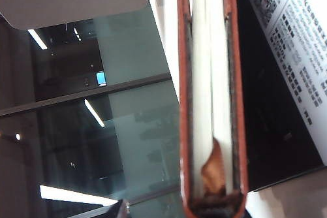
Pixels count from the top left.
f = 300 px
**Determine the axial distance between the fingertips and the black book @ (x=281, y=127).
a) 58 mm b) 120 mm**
a

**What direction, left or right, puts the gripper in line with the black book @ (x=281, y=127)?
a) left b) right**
b

